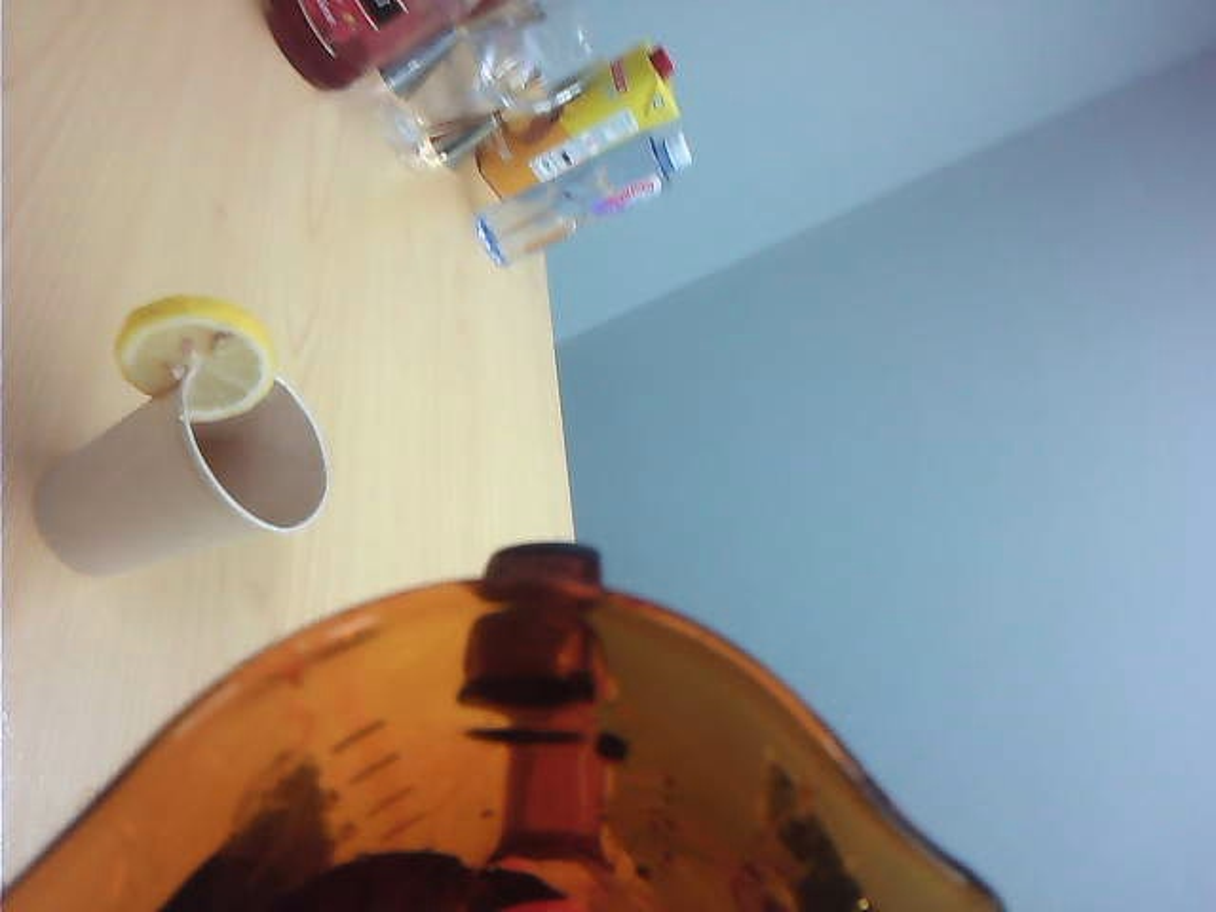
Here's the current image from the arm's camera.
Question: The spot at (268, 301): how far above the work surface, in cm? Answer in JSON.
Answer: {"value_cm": 0.0}

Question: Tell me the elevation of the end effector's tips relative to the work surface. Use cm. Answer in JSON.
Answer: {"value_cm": 27.0}

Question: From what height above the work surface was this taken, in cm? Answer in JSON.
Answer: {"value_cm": 31.8}

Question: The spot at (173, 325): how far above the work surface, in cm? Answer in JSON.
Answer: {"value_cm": 10.2}

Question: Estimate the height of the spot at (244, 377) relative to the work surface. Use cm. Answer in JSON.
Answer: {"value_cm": 10.2}

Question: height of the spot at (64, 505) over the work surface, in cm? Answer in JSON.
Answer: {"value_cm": 1.8}

